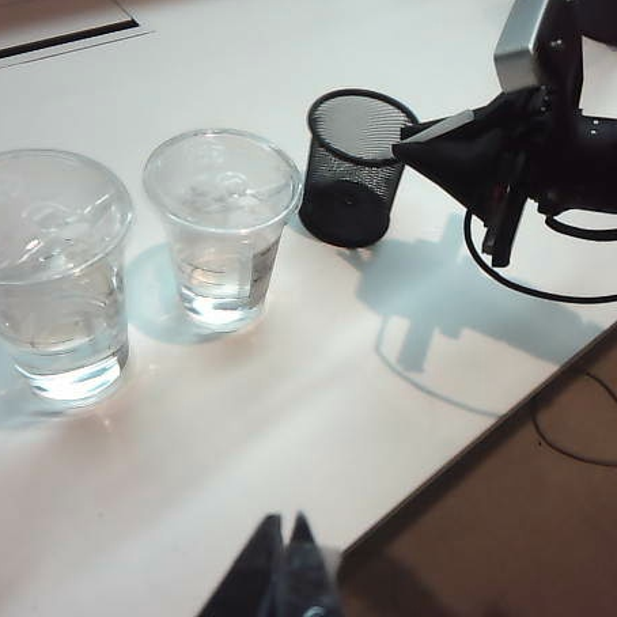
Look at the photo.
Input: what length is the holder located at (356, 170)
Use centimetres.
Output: 13.0
